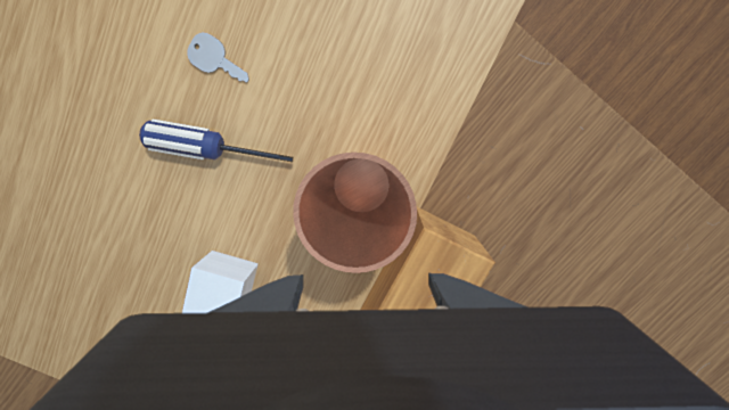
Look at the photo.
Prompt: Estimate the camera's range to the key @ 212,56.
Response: Approx. 30 centimeters

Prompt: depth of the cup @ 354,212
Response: Approx. 31 centimeters

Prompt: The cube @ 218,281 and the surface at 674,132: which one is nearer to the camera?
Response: The cube @ 218,281

